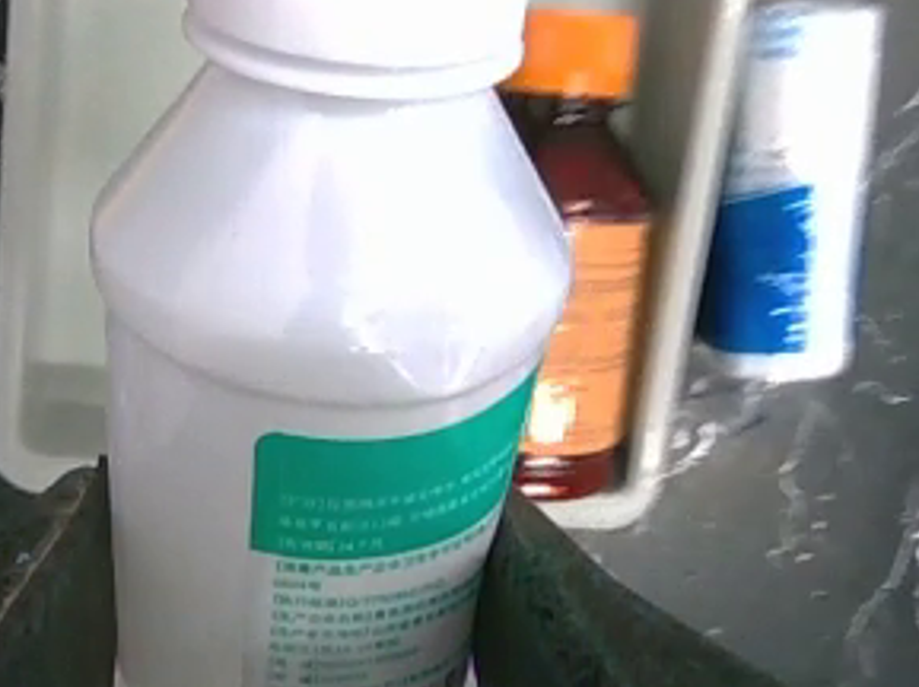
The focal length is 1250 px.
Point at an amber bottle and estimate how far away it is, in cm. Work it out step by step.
Location: (570, 87)
Edges: (572, 9), (588, 493)
Span in pixels = √((588 − 572)² + (493 − 9)²) = 484 px
Real span ≈ 9.9 cm
Distance from the camera = focal length × real span / span in pixels = 1250 × 9.9 / 484 = 25.6 cm
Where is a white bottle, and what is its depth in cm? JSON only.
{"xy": [329, 246], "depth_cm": 10.4}
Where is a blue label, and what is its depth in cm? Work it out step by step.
Location: (755, 294)
Edges: (751, 355), (762, 196)
Span in pixels = √((762 − 751)² + (355 − 196)²) = 159 px
Real span ≈ 3.4 cm
Distance from the camera = focal length × real span / span in pixels = 1250 × 3.4 / 159 = 26.7 cm
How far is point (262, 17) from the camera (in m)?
0.098
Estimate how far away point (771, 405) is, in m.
0.307
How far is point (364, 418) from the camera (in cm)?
10.8
